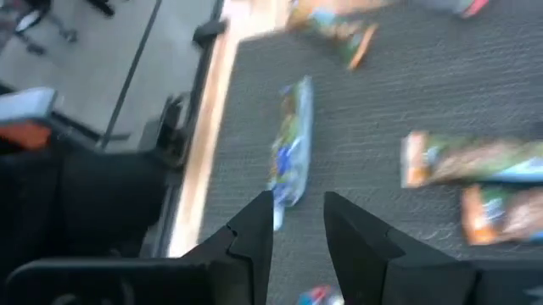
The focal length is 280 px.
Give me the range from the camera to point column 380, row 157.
About 25.0 cm.
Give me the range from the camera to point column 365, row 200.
About 23.9 cm.
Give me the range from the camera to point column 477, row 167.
About 19.8 cm.
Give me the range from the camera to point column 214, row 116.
About 35.8 cm.
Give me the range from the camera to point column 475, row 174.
About 19.8 cm.
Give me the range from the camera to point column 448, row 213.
About 21.1 cm.
